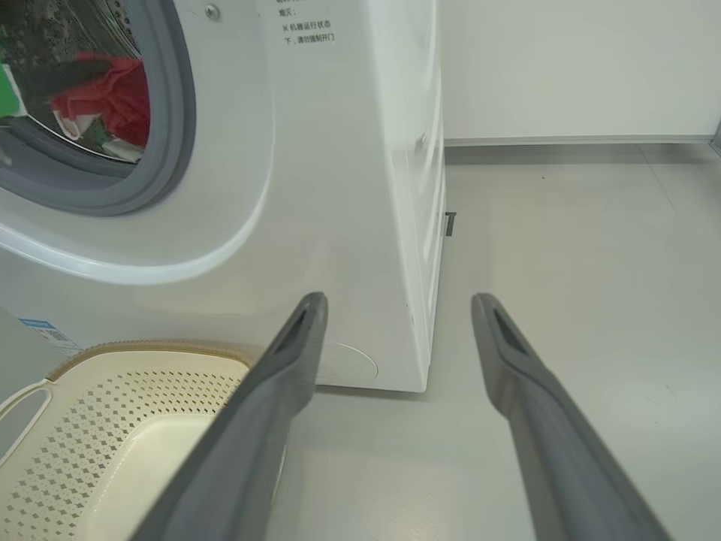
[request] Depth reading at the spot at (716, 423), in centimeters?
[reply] 38.6
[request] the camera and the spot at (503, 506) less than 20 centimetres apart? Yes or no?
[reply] No.
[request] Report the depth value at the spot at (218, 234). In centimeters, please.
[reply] 33.4
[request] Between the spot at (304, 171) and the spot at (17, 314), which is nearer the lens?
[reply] spot at (304, 171)
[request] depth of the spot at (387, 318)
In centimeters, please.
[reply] 34.9
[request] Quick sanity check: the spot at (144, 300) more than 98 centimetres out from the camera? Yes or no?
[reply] No.
